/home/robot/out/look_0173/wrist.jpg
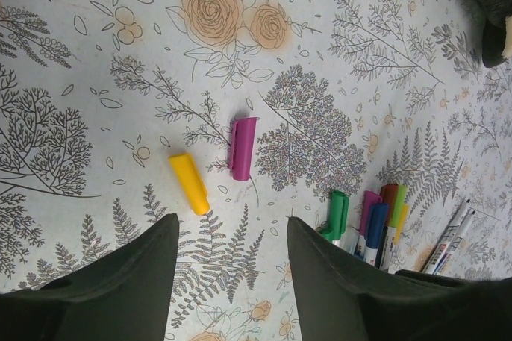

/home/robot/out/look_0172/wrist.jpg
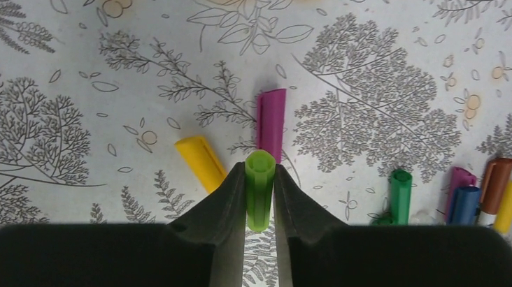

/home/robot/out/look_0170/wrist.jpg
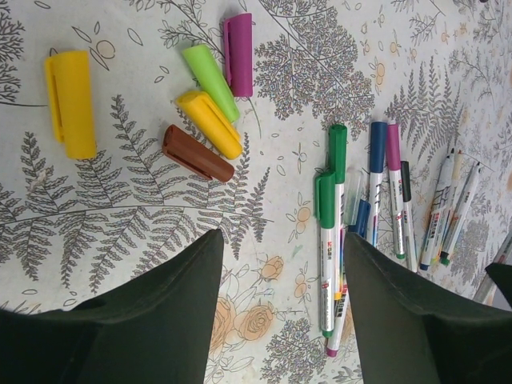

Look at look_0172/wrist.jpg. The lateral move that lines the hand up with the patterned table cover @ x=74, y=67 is 3.4 inches left.
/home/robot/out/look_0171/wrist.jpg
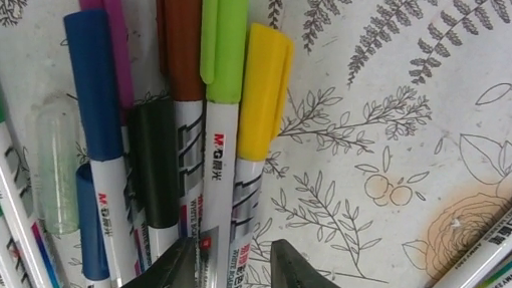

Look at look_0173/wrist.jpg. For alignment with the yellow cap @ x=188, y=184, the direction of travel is left.
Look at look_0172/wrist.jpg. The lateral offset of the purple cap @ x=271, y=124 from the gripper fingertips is 0.2 inches right.
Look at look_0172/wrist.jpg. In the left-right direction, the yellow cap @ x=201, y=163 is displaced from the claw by 1.2 inches left.
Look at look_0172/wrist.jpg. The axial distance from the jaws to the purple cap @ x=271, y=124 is 0.9 inches.
